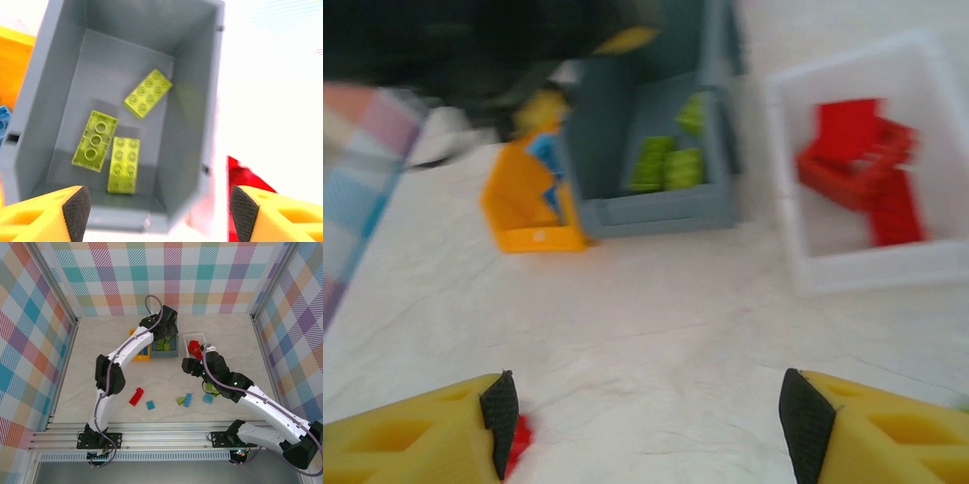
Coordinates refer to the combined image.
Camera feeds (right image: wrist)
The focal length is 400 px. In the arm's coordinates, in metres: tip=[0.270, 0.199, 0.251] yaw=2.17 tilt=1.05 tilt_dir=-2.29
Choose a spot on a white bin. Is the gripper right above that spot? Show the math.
White bin: at (847, 271)
Going straight down, the gripper lands at: (784, 447)
Gap right in the picture ≈ 0.069 m
Gap up in the picture ≈ 0.106 m
Picture right, in the arm's axes = (cos(yaw), sin(yaw)) = (cos(2.17), sin(2.17)) = (-0.564, 0.826)
Picture up, in the arm's axes = (-sin(yaw), cos(yaw)) = (-0.826, -0.564)
Move = gap right × picture right + gap up × picture up = 0.069 × (-0.564, 0.826) + 0.106 × (-0.826, -0.564) = (-0.126, -0.003) m
Target = tip + move = (0.270, 0.199) + (-0.126, -0.003) = (0.144, 0.196) m
Distance to move = √((-0.126)² + (-0.003)²) = 0.126 m
Lined up (within 0.02 m)? 0.126 ≥ 0.02, so no
